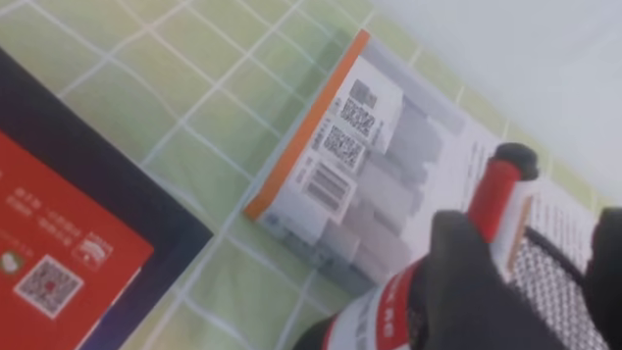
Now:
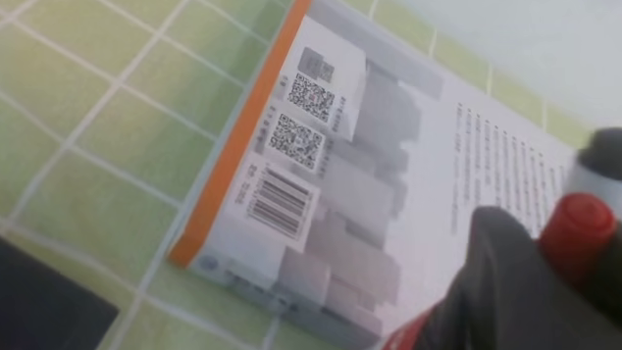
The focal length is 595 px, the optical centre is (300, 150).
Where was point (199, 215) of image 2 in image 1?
[270, 184]
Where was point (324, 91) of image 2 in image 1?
[367, 114]
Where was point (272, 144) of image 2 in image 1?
[325, 145]
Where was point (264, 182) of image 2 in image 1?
[316, 171]
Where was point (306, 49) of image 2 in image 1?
[357, 81]
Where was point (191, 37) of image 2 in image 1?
[271, 61]
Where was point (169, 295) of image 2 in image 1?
[242, 237]
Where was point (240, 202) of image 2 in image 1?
[299, 181]
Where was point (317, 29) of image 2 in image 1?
[367, 67]
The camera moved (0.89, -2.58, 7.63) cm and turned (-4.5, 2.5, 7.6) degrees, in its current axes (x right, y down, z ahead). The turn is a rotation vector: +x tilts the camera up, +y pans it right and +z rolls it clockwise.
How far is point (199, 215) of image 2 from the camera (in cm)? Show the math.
In image 1: (270, 184)
Lens distortion: small
With the camera's turn undone = (270, 184) rotated by (4.5, -2.5, -7.6) degrees = (246, 143)
Parallax in y = 143 - 215 = -72 px
Pixels from centre = 143 - 150 = -7 px
Depth = (focal length * move down - pixels from centre * move ahead) / parallax = (595 * (-2.58) - (-7) * 7.63) / (-72) = (-1535.1 - (-53.41)) / (-72) = -1481.69 / (-72) = 20.6 cm
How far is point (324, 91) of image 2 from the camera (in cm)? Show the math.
In image 1: (367, 114)
Lens distortion: small
With the camera's turn undone = (367, 114) rotated by (4.5, -2.5, -7.6) degrees = (333, 60)
Parallax in y = 60 - 91 = -31 px
Pixels from centre = 60 - 150 = -90 px
Depth = (focal length * move down - pixels from centre * move ahead) / parallax = (595 * (-2.58) - (-90) * 7.63) / (-31) = (-1535.1 - (-686.7)) / (-31) = -848.4 / (-31) = 27.4 cm
